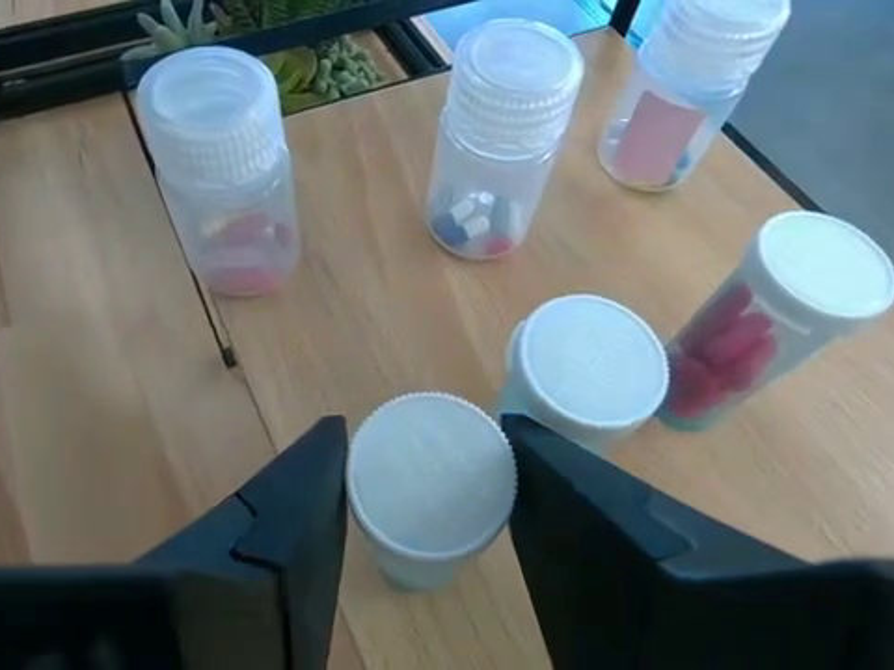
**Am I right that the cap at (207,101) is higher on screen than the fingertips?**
yes

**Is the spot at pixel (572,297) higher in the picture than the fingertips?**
yes

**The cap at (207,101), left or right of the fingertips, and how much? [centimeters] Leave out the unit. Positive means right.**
-4.7

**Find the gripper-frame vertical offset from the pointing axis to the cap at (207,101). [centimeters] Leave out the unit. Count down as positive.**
-5.7

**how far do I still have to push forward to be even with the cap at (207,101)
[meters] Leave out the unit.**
0.045

